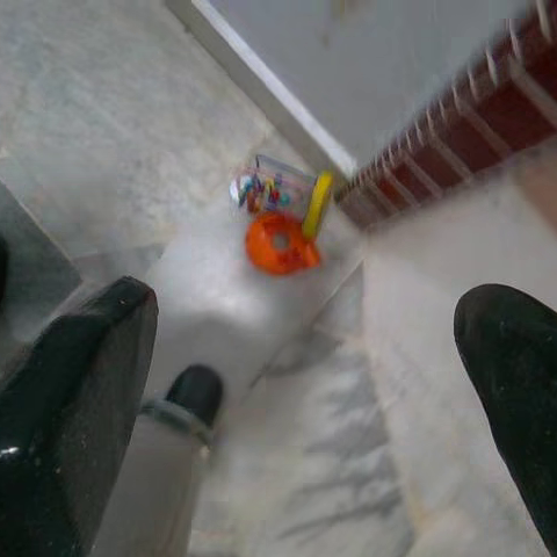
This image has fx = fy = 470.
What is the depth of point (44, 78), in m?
0.628
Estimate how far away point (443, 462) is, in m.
0.650
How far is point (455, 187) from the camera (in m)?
0.356
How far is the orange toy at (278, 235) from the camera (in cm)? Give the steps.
True size ≈ 8.2 cm
Edge pixels: (272, 213), (288, 273)
Apparent size = sqrt((288 - 272)^2 + (273 - 213)^2) = 62 px
Depth = focal length * true size / apparent size = 470 * 8.2 / 62 = 62.2 cm
